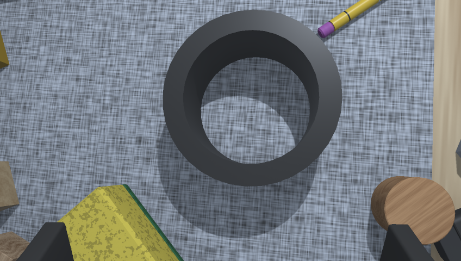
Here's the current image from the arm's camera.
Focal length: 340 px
Forward gap along the gripper's pointing direction between gripper tips and the roll of tape at pixel [232, 47] (meters)? No need to be exact. Leave out the unit. Answer: 0.13
Based on this wrist cam shot, is the cylinder at pixel [414, 206] left of where the TCP is now? Yes or no? Answer: No
From the tips of the fingers, how far is it to the point at [57, 201] (meters)? No need to be exact. Leave out the unit. Answer: 0.18
For the next grasp on the point at [97, 217], shift left or shift right? Answer: left
Alignment to the roll of tape at pixel [232, 47], two components please: lateral and vertical. (Unit: meters) No need to be exact. Answer: right 0.00 / up 0.04
How far must I translate sideways so my jaws align with the point at [366, 206] (meters)? No need to be exact. Answer: right 0.09
